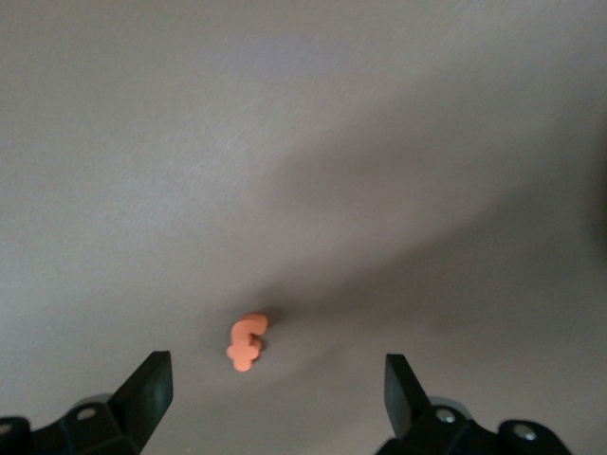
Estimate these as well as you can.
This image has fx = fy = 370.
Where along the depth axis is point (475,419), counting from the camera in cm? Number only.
20.0
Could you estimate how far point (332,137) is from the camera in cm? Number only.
17.8
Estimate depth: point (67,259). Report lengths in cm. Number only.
20.2
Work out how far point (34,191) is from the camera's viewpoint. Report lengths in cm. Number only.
19.6
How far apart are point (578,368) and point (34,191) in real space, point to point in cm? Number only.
30.3
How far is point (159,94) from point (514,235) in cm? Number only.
18.9
